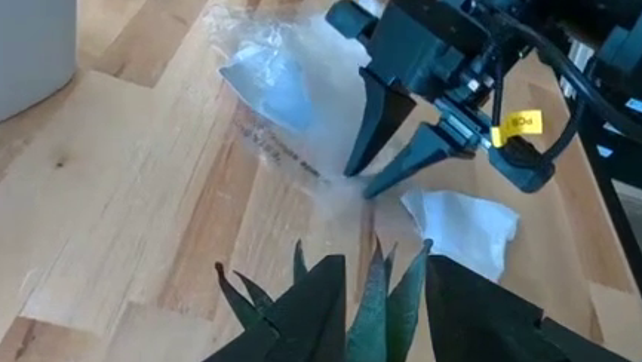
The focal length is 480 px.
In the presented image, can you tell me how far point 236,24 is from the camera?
17.09 inches

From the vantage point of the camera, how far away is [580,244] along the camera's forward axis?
1.270 feet

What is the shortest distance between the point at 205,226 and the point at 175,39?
183mm

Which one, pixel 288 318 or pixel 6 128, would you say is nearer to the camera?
pixel 288 318

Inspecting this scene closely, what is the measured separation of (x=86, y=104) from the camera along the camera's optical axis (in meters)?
0.32

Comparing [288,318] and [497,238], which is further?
[497,238]

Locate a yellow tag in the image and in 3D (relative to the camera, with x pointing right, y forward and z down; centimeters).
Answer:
(521, 123), at (11.5, 27.3, -3.3)

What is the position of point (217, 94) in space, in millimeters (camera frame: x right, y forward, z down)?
(-77, 365, -65)

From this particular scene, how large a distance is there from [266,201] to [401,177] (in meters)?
0.09

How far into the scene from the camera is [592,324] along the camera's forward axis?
13.06 inches

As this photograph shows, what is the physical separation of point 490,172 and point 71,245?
1.055 ft

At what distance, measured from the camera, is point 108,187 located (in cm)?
28.3

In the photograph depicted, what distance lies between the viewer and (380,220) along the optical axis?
13.13 inches

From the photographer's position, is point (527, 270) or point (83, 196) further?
point (527, 270)

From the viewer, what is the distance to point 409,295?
163mm

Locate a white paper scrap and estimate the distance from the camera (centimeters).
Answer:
[461,227], 35.1 centimeters

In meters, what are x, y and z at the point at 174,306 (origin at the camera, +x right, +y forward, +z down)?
(-0.075, 0.248, 0.065)

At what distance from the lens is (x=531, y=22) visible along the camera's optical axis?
0.907 ft

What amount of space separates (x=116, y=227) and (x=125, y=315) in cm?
5.3
